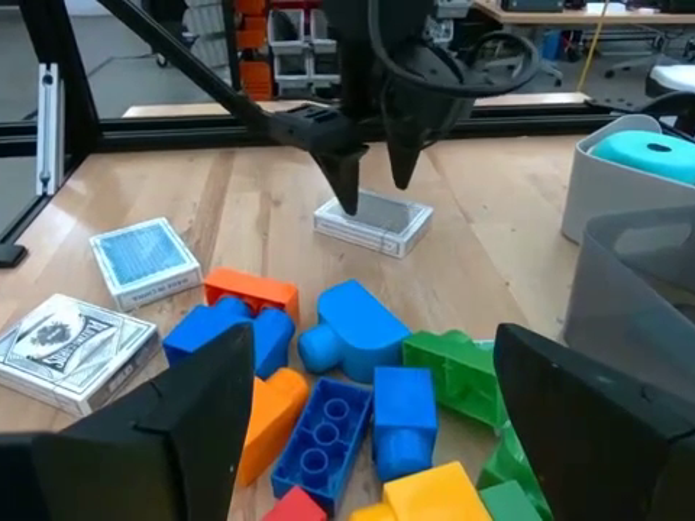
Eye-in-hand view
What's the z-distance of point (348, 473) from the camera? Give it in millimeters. 233 mm.
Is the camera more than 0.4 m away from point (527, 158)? Yes.
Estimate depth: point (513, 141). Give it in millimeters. 618 mm.
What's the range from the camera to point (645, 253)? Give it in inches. 13 in.
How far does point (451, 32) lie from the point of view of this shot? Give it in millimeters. 2044 mm.
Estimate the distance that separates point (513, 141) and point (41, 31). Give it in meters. 0.57 m.
